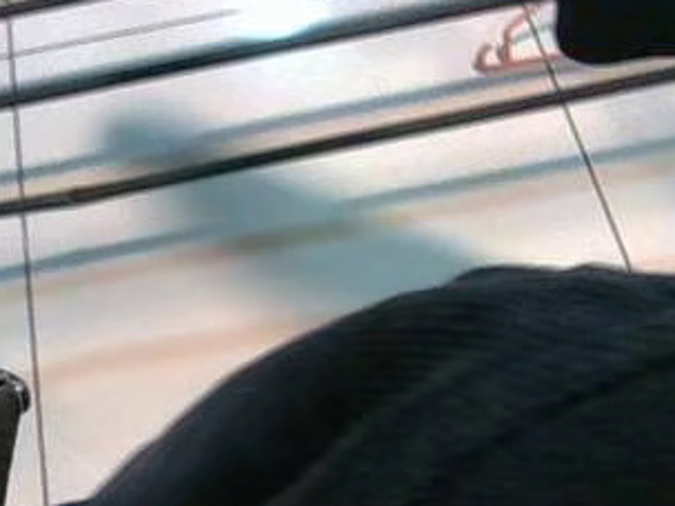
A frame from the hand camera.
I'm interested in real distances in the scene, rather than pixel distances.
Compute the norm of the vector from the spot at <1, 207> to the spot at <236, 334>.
Approx. 9.4 inches
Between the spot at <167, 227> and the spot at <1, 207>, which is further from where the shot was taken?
The spot at <167, 227>
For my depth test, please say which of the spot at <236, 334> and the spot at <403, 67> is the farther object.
The spot at <403, 67>
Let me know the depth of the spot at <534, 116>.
Approx. 36.6 inches
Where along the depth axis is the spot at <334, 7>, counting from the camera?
Approx. 38.7 inches
